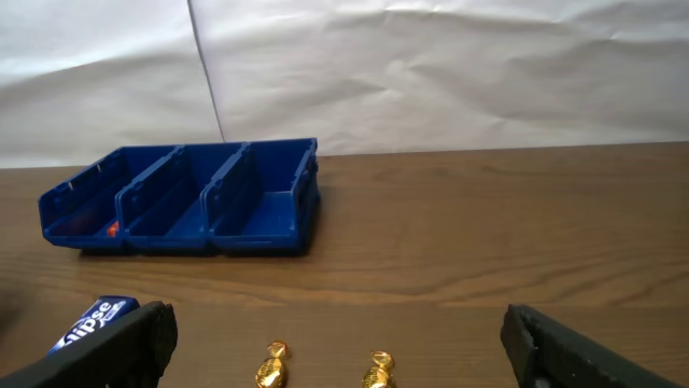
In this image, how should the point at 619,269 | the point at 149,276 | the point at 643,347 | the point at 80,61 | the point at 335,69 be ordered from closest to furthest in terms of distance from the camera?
the point at 643,347 < the point at 619,269 < the point at 149,276 < the point at 335,69 < the point at 80,61

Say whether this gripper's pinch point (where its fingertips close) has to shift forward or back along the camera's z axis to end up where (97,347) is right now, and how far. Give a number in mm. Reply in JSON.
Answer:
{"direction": "back", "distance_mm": 30}

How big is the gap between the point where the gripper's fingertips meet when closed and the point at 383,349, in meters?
0.204

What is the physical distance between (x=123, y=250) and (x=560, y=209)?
1.708ft

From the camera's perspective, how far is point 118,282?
373mm

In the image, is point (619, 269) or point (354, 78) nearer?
point (619, 269)

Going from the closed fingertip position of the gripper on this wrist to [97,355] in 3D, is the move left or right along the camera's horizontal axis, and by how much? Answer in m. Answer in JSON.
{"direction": "left", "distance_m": 0.048}

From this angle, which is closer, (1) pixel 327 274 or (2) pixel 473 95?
(1) pixel 327 274

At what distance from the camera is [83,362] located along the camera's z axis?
66 mm

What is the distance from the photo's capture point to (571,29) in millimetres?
500

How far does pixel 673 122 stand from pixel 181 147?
74.7cm

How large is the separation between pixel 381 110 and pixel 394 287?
33.4 centimetres

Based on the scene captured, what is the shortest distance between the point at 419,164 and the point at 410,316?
30.7cm

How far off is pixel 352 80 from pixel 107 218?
402 millimetres

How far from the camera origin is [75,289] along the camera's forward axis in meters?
0.371

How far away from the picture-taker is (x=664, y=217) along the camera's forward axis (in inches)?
15.64

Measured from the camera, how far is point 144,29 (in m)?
0.554

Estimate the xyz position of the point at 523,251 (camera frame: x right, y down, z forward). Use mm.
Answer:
(189, 56, 366)

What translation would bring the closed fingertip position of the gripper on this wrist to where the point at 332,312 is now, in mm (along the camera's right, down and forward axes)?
(-10, 72, 217)

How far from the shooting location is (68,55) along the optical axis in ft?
1.939

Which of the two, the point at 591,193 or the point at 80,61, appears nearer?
the point at 591,193

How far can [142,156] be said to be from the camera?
50.3 cm

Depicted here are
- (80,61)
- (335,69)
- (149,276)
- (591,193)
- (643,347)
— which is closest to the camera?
(643,347)

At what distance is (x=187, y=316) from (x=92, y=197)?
0.235 m

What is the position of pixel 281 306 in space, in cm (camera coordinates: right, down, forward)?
(-5.7, 10.1, 32.7)

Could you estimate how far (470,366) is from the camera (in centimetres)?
25.9

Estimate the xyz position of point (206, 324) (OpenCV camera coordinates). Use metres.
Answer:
(-0.122, 0.114, 0.315)
